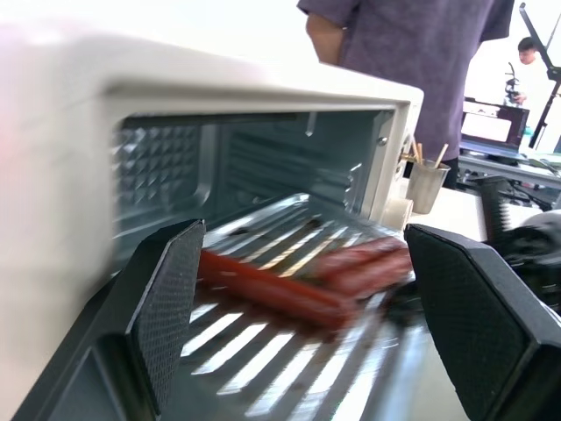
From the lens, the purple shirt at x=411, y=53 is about 0.847 m away.
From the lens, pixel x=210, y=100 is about 0.114 m away.
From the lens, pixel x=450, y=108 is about 0.883 m away.
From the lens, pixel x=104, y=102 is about 0.082 m away.
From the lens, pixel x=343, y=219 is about 0.341 m away.
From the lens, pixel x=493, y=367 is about 0.064 m away.
